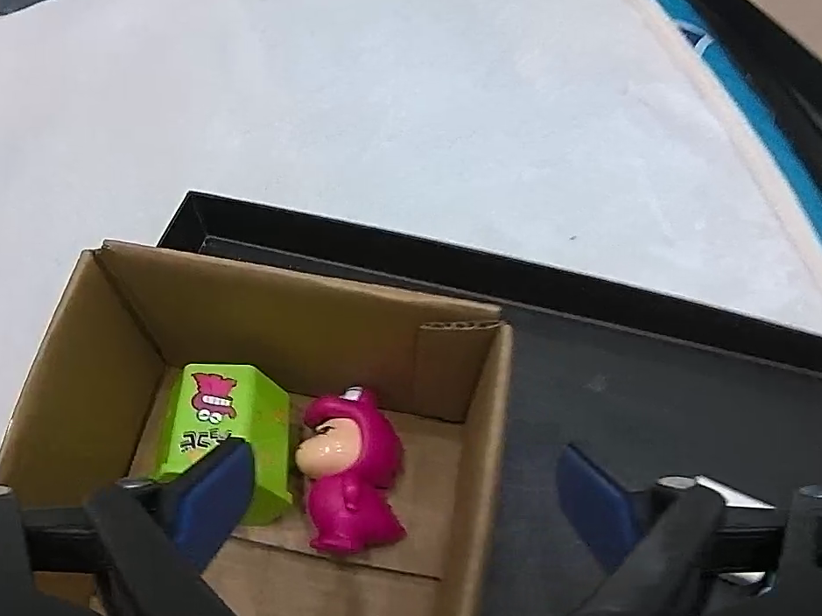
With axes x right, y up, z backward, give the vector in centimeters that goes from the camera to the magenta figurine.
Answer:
-2.0, -6.7, -23.4
